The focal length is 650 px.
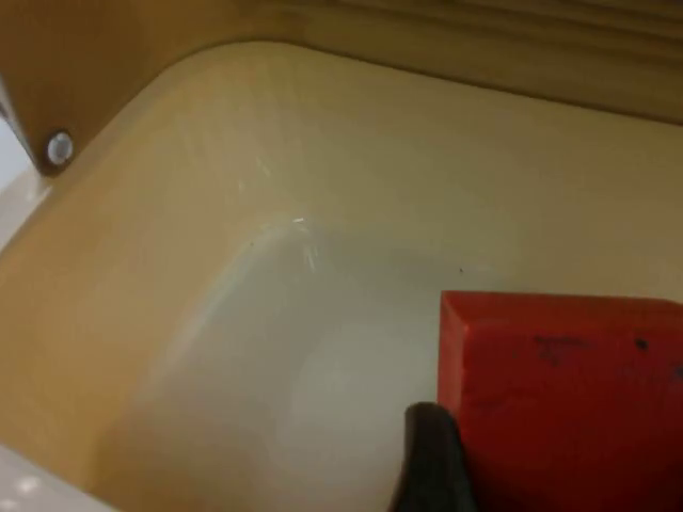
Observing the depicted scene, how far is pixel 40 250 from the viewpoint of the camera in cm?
27.6

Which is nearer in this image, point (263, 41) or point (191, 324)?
point (263, 41)

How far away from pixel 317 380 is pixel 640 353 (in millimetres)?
260

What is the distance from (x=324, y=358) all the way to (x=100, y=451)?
0.407 feet

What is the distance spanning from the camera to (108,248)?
0.312 meters

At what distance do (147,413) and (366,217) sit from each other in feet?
0.550

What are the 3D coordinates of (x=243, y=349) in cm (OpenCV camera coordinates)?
(-5.5, 4.2, 36.9)

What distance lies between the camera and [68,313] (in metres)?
0.302

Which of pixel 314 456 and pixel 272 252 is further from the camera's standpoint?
pixel 272 252

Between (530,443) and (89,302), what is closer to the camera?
(530,443)

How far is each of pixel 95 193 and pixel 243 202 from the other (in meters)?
0.113

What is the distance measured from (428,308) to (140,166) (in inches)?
6.95

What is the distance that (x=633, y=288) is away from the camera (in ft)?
1.093

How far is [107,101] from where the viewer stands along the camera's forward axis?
0.906ft

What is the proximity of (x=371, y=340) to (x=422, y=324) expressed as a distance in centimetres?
3.1

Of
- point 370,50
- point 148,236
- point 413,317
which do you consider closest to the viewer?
point 370,50

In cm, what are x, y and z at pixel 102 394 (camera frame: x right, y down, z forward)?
(-12.2, 6.1, 33.6)

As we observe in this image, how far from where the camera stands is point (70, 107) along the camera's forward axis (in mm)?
258

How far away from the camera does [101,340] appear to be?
1.072ft

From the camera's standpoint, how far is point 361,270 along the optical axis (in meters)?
0.400

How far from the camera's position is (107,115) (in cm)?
28.0

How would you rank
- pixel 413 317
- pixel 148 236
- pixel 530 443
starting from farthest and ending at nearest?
pixel 413 317 → pixel 148 236 → pixel 530 443

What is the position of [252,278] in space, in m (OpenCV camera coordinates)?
(-0.054, 0.003, 0.400)
